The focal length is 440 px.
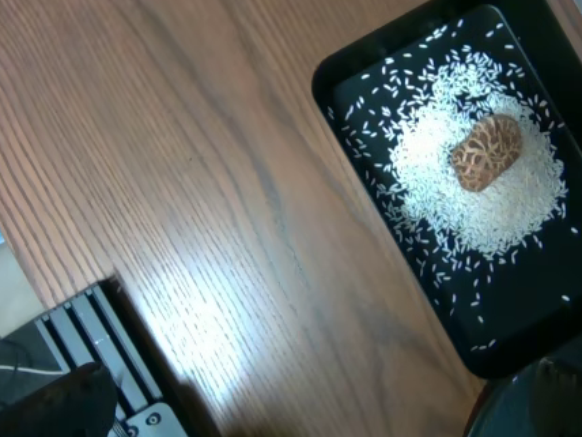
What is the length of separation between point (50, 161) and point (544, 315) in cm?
43.1

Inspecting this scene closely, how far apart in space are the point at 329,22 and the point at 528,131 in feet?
0.613

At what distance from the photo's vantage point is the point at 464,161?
34.5cm

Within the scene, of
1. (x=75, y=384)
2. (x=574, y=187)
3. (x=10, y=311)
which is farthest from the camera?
(x=10, y=311)

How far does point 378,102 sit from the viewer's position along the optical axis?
0.360 m

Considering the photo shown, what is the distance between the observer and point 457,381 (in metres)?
0.351

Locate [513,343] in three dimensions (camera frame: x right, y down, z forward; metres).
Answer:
(0.183, 0.103, 0.347)

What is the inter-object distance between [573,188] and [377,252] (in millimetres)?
170

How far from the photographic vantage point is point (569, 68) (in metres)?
0.332

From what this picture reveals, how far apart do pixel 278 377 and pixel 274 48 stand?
10.74 inches

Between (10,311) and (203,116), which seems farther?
(10,311)

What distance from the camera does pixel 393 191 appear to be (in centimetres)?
35.7

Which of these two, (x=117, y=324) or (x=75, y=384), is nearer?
(x=75, y=384)

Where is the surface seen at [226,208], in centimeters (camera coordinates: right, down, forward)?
(-5.3, -0.8, 37.1)

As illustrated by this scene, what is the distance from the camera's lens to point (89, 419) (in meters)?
0.088

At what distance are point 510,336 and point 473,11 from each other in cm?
27.0

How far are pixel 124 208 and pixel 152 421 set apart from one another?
171 mm

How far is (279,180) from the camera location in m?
0.368

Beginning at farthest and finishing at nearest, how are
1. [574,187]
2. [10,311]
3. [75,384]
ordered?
[10,311] → [574,187] → [75,384]

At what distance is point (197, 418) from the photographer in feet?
1.204

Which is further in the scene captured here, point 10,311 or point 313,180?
point 10,311

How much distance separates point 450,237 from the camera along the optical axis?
35.2cm

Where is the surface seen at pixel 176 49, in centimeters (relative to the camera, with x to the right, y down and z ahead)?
(-9.5, -14.1, 37.9)
